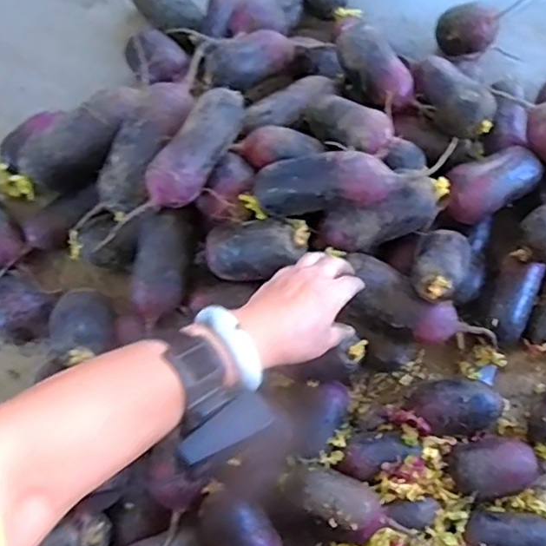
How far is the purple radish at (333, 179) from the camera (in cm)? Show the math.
Edge pixels: (252, 194), (395, 172)
Real size ≈ 15.2 cm
Size in pixels = √((395 − 252)² + (194 − 172)²) = 145 px
Focal length ≈ 570 px
Depth = focal length × real size ÷ size in pixels = 570 × 15.2 ÷ 145 = 59.8 cm
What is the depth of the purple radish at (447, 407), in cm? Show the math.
Edge pixels: (403, 404), (503, 404)
Real size ≈ 11.4 cm
Size in pixels = 503 − 403 = 100 px
Depth = focal length × real size ÷ size in pixels = 570 × 11.4 ÷ 100 = 65.0 cm
